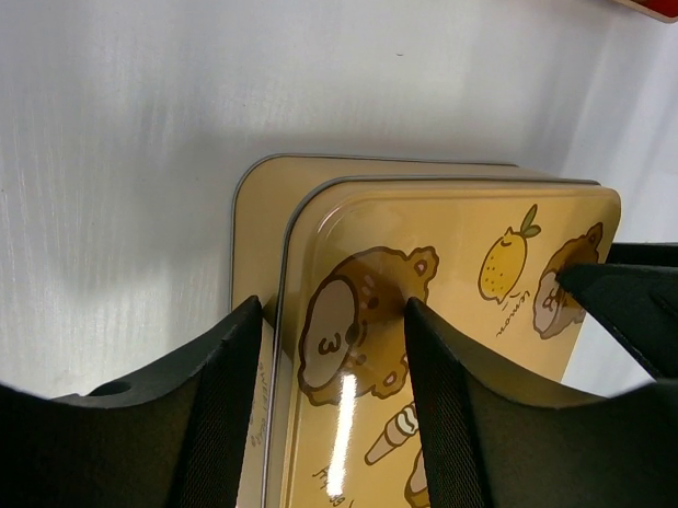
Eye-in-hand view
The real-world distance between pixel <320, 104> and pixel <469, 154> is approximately 0.092 m.
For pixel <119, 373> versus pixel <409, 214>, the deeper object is pixel <119, 373>.
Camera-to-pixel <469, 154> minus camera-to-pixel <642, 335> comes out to 0.039 m.
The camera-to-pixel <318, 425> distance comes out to 0.145 m.
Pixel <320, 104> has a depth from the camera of 0.169 m.
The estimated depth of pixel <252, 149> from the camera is 0.160 m.
